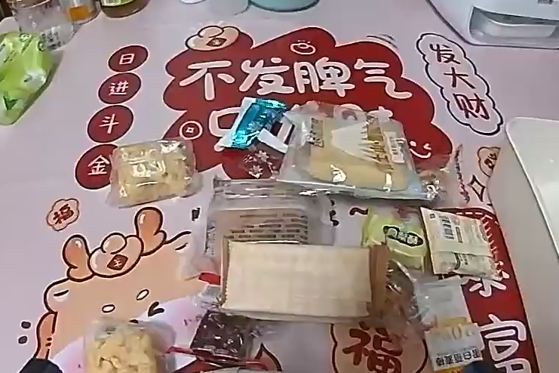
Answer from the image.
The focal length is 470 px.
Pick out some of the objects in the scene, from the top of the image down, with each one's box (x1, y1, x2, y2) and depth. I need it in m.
- blue foil packet: [223, 97, 289, 150], 0.487 m
- clear bag of snacks: [279, 103, 426, 202], 0.416 m
- clear bag of snacks: [110, 139, 199, 207], 0.433 m
- beige rectangular package: [222, 242, 387, 322], 0.351 m
- clear bag of snacks: [371, 256, 419, 334], 0.351 m

